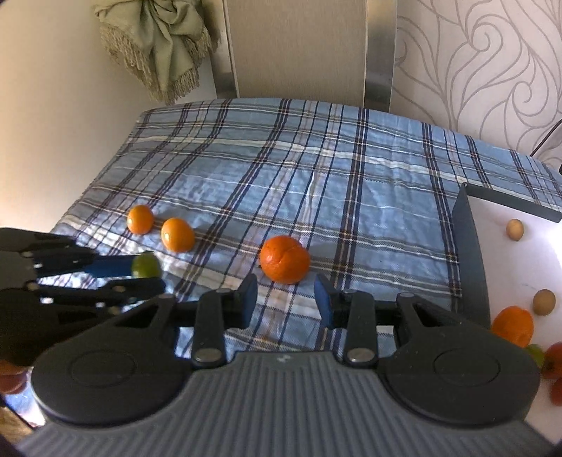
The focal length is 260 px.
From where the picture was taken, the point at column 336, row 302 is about 9.6 cm away.
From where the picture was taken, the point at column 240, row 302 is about 9.2 cm away.
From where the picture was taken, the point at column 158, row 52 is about 39.8 cm away.
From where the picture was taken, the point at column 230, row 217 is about 26.7 cm away.
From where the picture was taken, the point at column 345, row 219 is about 25.5 cm away.
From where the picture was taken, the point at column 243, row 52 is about 47.8 cm away.
